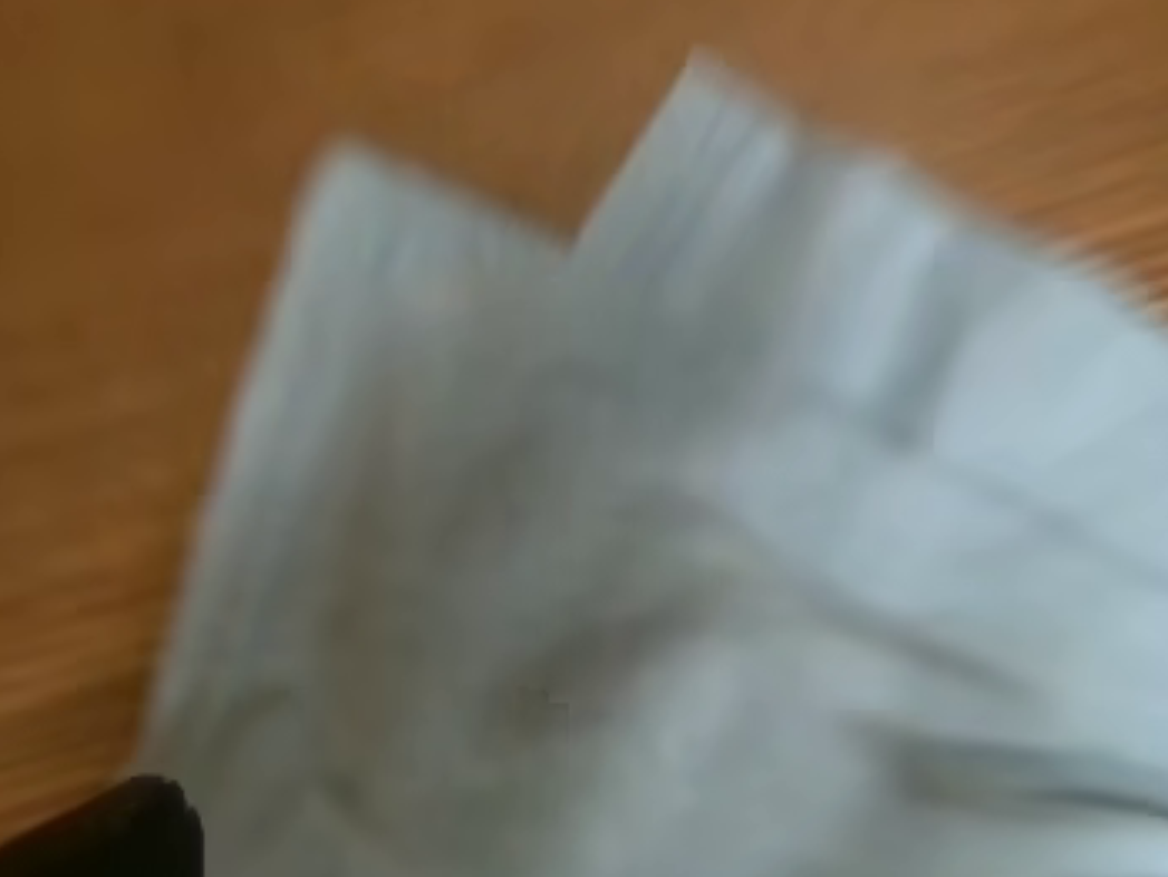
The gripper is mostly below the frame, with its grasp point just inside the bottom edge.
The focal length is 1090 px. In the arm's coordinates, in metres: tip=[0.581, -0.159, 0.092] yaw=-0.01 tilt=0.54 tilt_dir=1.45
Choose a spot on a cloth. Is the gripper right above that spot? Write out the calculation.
Cloth: at (791, 590)
Where the gripper would land: (680, 696)
Error right in the picture ≈ 0.019 m
Error up in the picture ≈ 0.018 m
Picture right, in the arm's axes = (cos(yaw), sin(yaw)) = (cos(-0.01), sin(-0.01)) = (1.000, -0.010)
Picture up, in the arm's axes = (-sin(yaw), cos(yaw)) = (0.010, 1.000)
Move = error right * picture right + error up * picture up = 0.019 * (1.000, -0.010) + 0.018 * (0.010, 1.000) = (0.019, 0.018) m
Goal = tip + move = (0.581, -0.159) + (0.019, 0.018) = (0.600, -0.141) m
Length of the move = sqrt(0.019^2 + 0.018^2) = 0.026 m
Lined up (within 0.02 m)? 0.026 >= 0.02, so no
